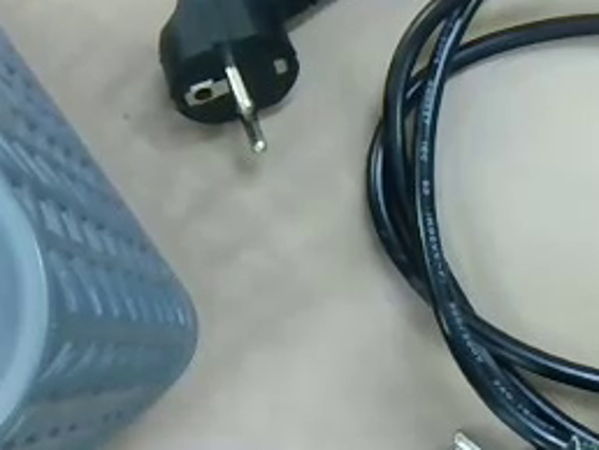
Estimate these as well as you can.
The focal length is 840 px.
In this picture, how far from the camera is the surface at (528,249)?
About 23.6 centimeters
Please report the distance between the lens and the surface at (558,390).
About 22.7 centimeters
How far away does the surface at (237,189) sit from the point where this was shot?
About 25.2 centimeters
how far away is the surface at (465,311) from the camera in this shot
About 22.8 centimeters
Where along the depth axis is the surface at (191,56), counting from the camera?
About 22.6 centimeters
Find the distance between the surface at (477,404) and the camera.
About 23.2 centimeters
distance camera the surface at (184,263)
About 25.1 centimeters
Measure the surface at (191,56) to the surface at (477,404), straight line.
About 12.6 centimeters
